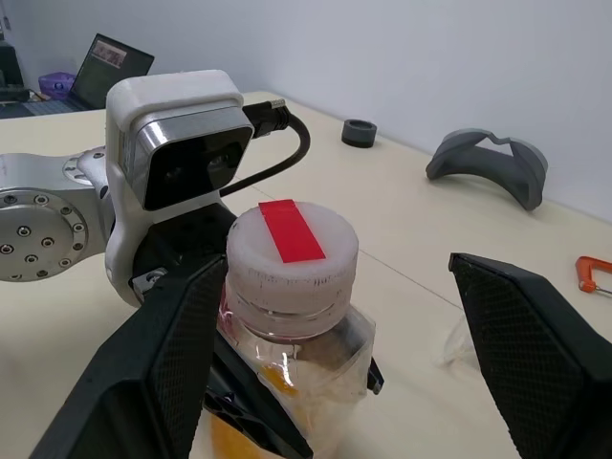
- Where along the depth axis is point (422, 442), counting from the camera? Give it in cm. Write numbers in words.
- twenty-four centimetres
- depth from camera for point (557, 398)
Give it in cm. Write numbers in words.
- six centimetres
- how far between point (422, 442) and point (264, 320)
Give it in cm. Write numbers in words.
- nineteen centimetres
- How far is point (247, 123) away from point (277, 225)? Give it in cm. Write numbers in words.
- four centimetres
